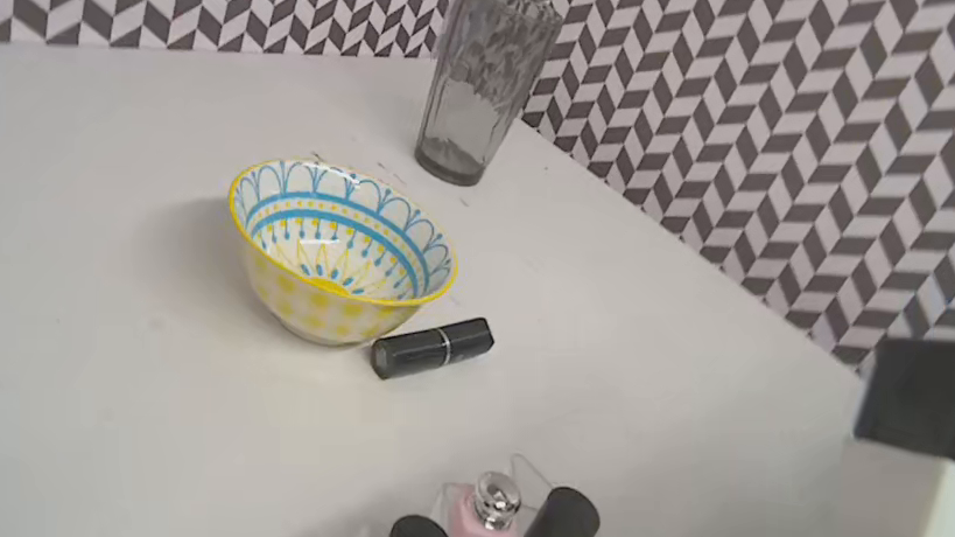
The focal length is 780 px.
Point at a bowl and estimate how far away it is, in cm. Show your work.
Pixel: (351, 258)
Edges: (280, 160), (395, 329)
Apparent span = sqrt((395 - 280)^2 + (329 - 160)^2) = 204 px
Physical span ≈ 11.2 cm
Distance from the camera = focal length * physical span / apparent span = 780 * 11.2 / 204 = 42.8 cm
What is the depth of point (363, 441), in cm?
36.4
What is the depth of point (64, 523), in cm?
27.8
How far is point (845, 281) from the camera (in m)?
0.699
